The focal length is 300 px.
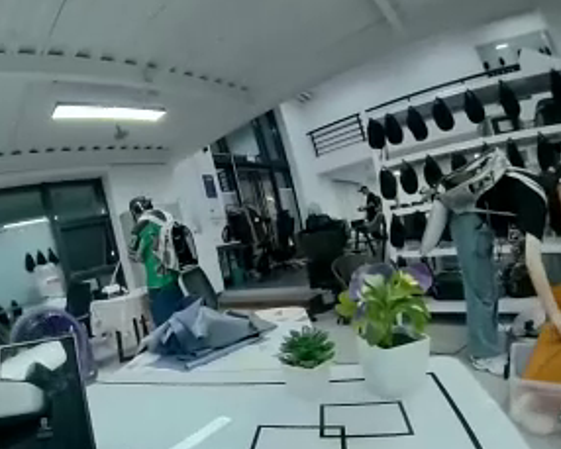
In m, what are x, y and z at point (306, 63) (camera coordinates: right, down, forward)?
(0.427, -1.955, 3.895)

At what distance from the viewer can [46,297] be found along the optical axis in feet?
9.097

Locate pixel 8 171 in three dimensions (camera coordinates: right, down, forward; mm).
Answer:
(-3381, -981, 2918)

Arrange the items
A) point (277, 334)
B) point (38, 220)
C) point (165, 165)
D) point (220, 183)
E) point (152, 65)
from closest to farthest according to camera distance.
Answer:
1. point (277, 334)
2. point (152, 65)
3. point (38, 220)
4. point (165, 165)
5. point (220, 183)

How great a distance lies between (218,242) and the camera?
5.612 m

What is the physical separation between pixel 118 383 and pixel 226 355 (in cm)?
50.4

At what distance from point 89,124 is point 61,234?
5.364 feet

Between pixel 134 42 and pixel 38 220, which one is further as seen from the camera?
pixel 38 220

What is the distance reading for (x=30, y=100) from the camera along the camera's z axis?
2330mm

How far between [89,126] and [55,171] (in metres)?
0.888

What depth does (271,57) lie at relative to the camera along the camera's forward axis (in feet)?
11.577

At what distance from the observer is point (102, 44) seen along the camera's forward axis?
2232 millimetres

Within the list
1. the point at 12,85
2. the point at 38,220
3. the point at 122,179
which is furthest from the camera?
the point at 122,179

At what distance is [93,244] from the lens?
390.8 cm

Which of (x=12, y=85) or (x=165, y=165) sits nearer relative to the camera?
(x=12, y=85)

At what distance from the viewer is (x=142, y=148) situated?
472.1cm

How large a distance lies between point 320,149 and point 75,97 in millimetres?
6215

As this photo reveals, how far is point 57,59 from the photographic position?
6.711 ft

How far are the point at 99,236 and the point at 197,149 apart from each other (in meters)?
2.465

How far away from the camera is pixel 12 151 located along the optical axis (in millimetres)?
2950

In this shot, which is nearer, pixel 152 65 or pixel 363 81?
pixel 152 65

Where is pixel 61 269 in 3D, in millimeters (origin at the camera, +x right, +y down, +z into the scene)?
(-2976, 500, 3369)

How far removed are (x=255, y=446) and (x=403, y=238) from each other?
2.940 m
